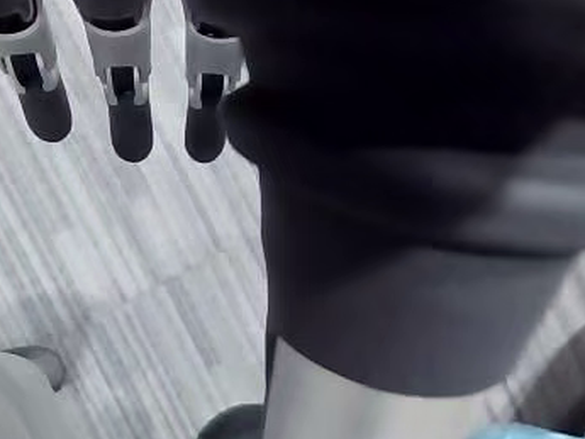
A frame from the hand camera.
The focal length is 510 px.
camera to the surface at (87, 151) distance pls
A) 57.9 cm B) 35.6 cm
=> A)
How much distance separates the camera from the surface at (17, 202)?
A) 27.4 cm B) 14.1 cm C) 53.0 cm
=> C)
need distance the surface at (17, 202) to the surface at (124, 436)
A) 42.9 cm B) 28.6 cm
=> B)
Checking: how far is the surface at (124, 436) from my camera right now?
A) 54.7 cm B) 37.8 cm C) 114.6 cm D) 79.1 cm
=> A)
